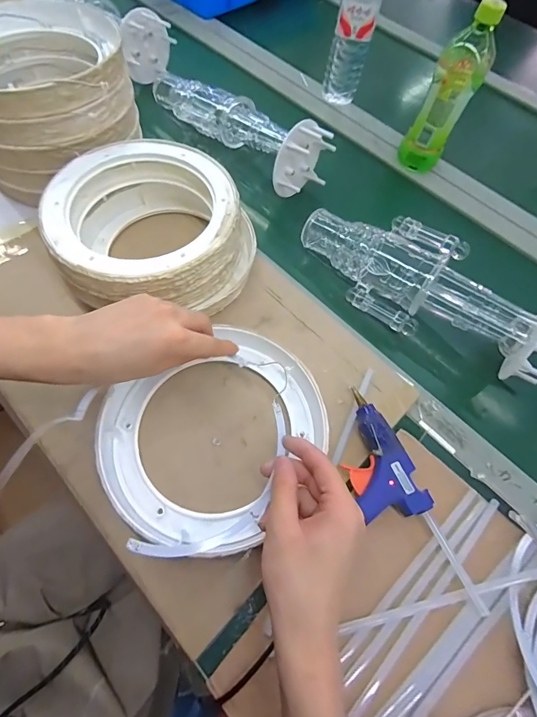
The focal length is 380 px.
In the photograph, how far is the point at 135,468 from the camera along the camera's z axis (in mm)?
374

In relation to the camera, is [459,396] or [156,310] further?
[459,396]

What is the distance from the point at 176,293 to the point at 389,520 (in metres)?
0.310

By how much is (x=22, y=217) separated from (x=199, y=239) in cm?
30.1

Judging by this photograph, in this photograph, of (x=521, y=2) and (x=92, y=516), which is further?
(x=521, y=2)

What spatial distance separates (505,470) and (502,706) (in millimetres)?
191

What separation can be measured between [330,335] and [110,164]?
0.330 metres

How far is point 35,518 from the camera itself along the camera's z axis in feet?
1.457

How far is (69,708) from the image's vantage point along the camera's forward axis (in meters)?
0.376

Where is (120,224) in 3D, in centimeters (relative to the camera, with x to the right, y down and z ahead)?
(-20.1, -18.3, 49.7)

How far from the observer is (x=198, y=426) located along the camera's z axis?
0.406 metres

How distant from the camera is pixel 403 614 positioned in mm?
338

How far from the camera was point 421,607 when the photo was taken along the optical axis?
1.117 ft

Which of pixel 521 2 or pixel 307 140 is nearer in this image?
pixel 307 140

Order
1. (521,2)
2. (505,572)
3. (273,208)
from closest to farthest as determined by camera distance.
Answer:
1. (505,572)
2. (273,208)
3. (521,2)

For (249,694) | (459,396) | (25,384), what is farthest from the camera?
(459,396)

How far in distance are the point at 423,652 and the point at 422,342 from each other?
1.057 ft

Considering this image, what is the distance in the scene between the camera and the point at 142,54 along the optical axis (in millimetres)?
621

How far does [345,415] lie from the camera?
41.7 cm

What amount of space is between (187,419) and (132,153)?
12.45 inches

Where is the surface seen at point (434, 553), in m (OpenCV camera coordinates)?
(0.154, 0.178, 0.369)

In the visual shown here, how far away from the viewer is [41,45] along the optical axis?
47.6cm

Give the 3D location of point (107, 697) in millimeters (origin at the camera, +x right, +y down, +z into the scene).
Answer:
(-147, 304, 368)
